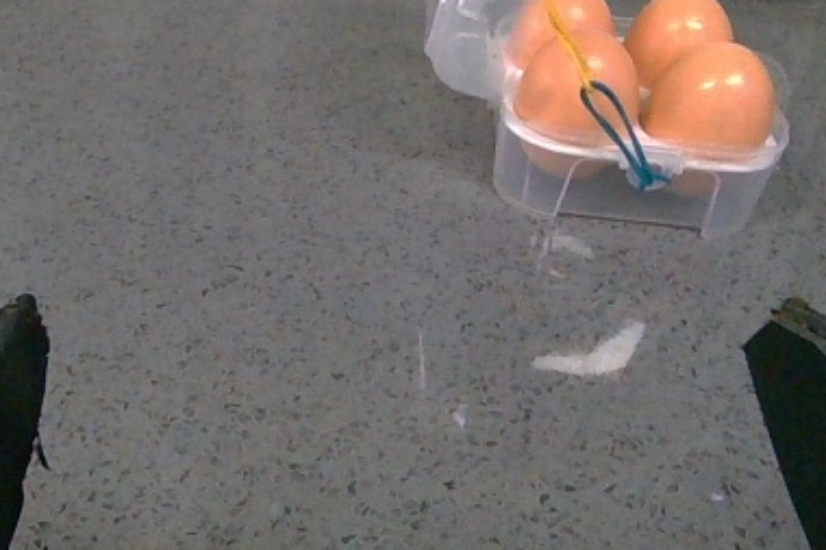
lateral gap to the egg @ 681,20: 13.1 centimetres to the right
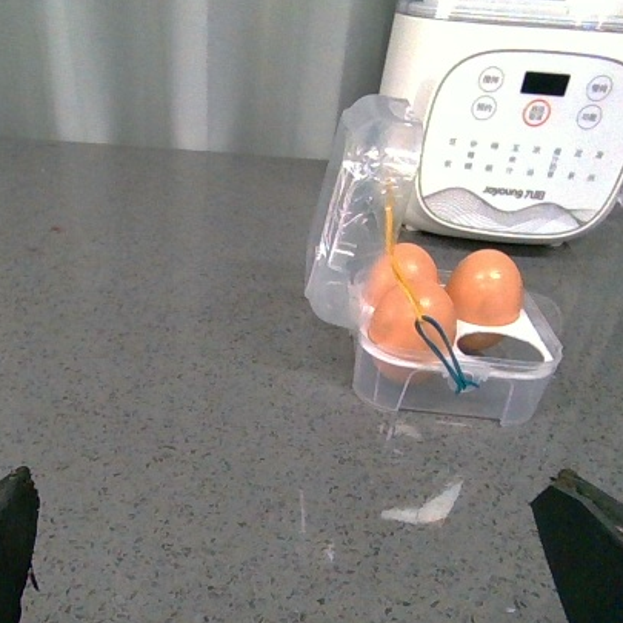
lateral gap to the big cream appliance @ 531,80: 20.6 centimetres to the right
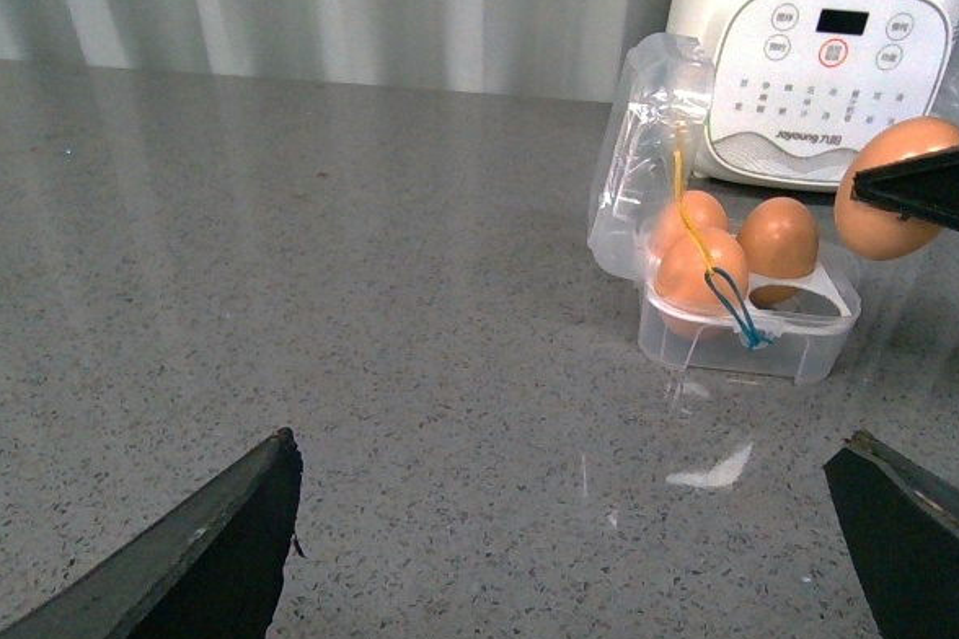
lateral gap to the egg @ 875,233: 13.2 centimetres to the right
